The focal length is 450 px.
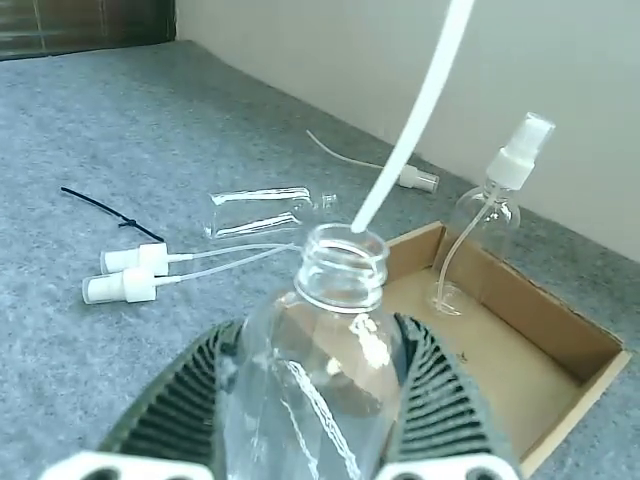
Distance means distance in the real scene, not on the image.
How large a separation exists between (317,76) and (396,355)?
52.7 cm

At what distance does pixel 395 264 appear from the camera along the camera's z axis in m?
0.337

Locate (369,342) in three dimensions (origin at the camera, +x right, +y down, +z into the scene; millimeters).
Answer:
(8, 22, 96)

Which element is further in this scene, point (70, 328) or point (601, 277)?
point (601, 277)

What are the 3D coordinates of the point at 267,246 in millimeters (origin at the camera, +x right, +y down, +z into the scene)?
(-51, 5, 358)

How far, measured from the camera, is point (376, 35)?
50.1 cm

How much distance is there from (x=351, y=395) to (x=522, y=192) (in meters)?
0.429

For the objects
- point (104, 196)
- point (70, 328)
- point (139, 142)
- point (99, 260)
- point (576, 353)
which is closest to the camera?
point (70, 328)

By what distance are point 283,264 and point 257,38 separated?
397mm

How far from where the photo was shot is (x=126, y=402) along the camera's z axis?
0.790ft

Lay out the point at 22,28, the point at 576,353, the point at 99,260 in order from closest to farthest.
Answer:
the point at 576,353
the point at 99,260
the point at 22,28

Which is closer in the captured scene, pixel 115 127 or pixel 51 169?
pixel 51 169

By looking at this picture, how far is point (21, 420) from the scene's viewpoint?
0.225m

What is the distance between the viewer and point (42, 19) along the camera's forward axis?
586mm

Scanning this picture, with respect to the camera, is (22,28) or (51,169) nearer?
(51,169)

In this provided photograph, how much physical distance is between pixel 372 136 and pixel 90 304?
371 millimetres

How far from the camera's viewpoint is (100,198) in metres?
0.372

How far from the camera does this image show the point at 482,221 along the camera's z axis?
0.940 feet

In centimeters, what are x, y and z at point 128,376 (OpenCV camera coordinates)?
(-11.4, 7.6, 25.3)

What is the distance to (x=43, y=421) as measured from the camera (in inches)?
8.91

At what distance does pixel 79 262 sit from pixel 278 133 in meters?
0.270

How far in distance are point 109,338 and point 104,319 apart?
1.6 cm

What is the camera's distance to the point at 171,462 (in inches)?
2.93
